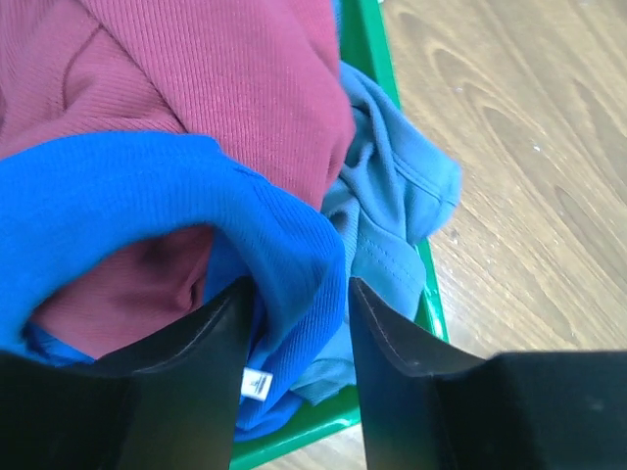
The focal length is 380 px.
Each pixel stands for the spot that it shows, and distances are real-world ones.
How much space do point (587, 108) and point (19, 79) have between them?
1.254ft

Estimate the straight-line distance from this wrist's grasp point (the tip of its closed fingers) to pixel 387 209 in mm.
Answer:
67

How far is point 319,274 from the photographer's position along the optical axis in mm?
147

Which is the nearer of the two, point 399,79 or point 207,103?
point 207,103

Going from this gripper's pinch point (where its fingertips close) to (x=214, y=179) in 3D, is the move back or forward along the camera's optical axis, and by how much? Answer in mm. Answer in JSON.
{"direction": "back", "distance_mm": 42}

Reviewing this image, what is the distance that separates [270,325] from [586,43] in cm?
34.8

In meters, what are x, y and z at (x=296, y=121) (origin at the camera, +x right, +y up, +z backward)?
(-0.008, 0.046, -0.148)

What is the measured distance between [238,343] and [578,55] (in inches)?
13.95

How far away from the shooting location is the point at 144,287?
13.9 cm

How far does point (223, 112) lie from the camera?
0.135 meters

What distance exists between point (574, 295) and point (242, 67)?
1.135ft

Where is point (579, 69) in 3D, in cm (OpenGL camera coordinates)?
(21.6, 14.0, -31.1)

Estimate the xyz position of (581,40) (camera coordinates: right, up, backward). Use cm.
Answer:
(21.6, 16.2, -30.9)

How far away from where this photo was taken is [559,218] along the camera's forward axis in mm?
324

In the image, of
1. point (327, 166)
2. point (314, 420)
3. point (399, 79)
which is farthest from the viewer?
point (399, 79)

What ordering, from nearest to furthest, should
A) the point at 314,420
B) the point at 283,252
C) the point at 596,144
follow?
the point at 283,252
the point at 314,420
the point at 596,144

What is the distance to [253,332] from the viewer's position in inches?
5.97

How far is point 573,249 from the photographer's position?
33.2 cm

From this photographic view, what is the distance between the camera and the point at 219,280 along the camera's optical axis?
0.142m

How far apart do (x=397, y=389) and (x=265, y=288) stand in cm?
7.4

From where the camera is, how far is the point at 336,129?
161mm

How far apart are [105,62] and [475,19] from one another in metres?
0.268

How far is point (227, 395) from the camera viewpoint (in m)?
0.110

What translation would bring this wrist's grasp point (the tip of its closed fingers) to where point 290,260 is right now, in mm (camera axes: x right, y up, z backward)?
(-3, 11, 15)

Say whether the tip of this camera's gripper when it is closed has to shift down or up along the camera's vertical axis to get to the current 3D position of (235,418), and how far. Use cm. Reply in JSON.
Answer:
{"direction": "down", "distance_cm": 3.7}

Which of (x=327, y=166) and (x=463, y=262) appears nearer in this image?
(x=327, y=166)

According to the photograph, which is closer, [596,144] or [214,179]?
[214,179]
